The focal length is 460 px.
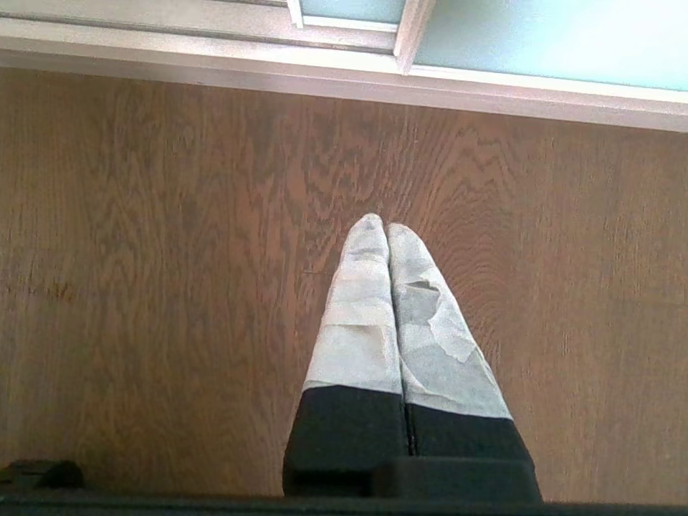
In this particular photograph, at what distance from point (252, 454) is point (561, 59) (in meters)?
0.544

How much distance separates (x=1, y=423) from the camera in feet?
1.826

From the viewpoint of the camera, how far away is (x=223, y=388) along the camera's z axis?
0.562 metres

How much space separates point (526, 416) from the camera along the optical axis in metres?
0.577

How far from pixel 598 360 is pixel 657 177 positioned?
238mm

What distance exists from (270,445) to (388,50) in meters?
0.475

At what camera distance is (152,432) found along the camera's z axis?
1.840ft

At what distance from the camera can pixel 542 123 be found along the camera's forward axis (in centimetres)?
55.7

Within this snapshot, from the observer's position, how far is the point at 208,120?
1.812 ft

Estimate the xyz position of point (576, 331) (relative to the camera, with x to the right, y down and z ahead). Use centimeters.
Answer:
(29.1, 9.2, 57.6)

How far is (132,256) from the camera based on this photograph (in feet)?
1.822

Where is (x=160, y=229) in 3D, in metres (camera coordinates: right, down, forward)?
(-0.221, -0.034, 0.555)

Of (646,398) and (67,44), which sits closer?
(67,44)

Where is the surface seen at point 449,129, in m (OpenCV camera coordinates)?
(0.128, -0.155, 0.557)

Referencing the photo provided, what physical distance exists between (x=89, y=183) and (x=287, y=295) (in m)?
0.274

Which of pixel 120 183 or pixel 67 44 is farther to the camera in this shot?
pixel 120 183

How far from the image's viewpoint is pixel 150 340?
1.831 ft

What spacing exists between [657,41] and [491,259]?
0.273 m

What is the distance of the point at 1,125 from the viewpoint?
1.798 feet

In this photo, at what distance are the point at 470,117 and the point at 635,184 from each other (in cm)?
22.2
